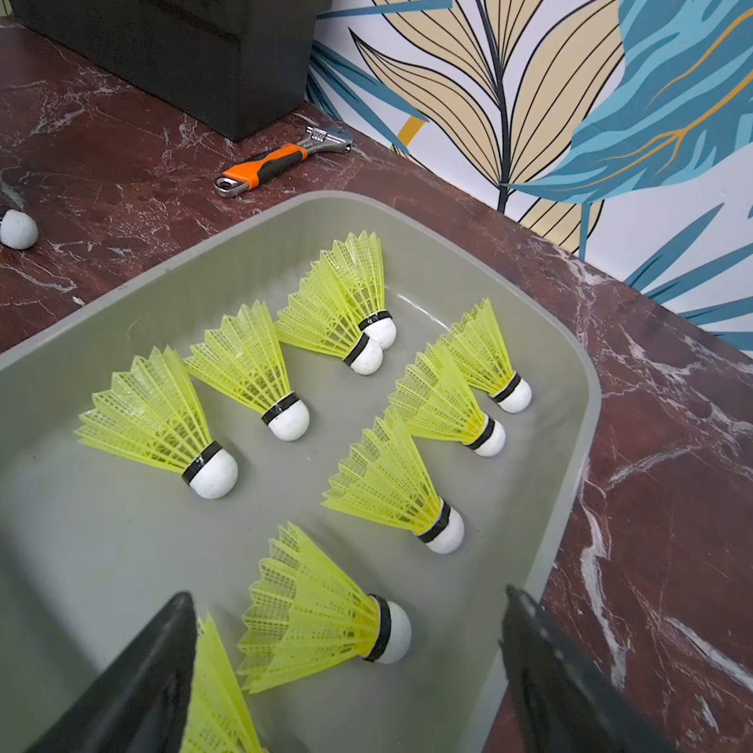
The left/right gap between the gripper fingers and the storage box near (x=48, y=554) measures six inches to the left.
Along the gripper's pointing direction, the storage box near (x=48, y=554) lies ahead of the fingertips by three inches.
